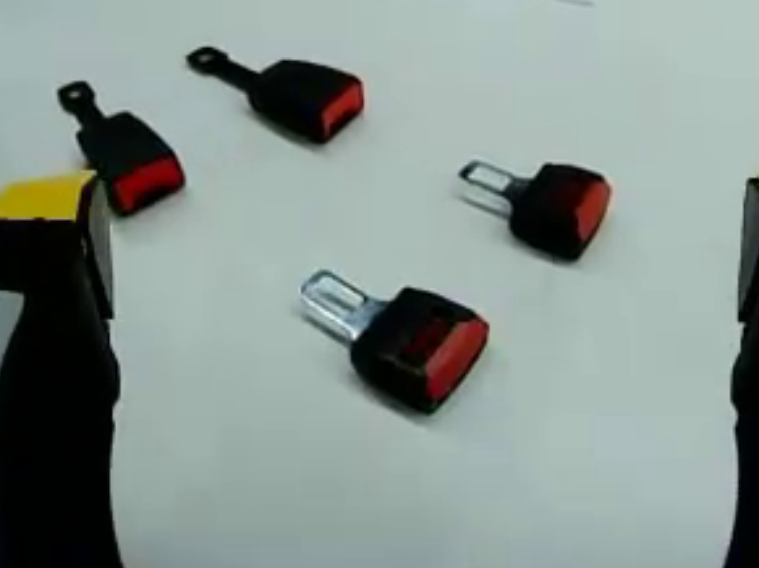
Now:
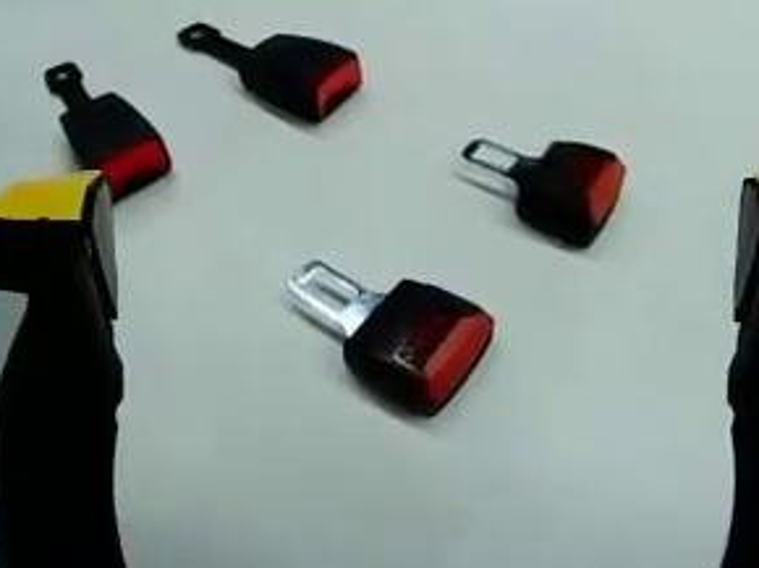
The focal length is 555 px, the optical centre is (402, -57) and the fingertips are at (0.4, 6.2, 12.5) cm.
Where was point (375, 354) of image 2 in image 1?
[379, 356]
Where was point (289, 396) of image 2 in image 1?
[293, 397]
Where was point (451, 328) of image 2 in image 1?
[449, 332]
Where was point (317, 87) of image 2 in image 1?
[323, 110]
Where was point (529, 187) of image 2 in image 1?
[522, 205]
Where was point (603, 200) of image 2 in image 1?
[590, 218]
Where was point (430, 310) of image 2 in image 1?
[430, 315]
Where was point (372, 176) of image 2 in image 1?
[375, 194]
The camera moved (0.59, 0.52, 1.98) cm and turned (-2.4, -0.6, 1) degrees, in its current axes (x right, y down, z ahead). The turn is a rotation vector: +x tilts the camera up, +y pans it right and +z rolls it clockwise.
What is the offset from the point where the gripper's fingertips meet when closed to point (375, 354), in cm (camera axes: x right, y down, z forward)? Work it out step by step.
Same point in image 1: (379, 356)
Lens distortion: too large to triangulate
Depth by eye ≈ 16.7 cm
Right of the camera ≈ -1.0 cm
Down from the camera ≈ 15.5 cm
From the fingertips = (right, down, depth) - fingertips = (-1.0, 15.5, 16.7) - (0.4, 6.2, 12.5) = (-1.4, 9.3, 4.2) cm
Between the fingers? no
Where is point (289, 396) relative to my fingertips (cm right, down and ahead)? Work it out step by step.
Same point in image 1: (293, 397)
Lens distortion: too large to triangulate
Depth by eye ≈ 16.6 cm
Right of the camera ≈ -4.6 cm
Down from the camera ≈ 18.5 cm
From the fingertips = (right, down, depth) - fingertips = (-4.6, 18.5, 16.6) - (0.4, 6.2, 12.5) = (-5.0, 12.3, 4.1) cm
Between the fingers? no
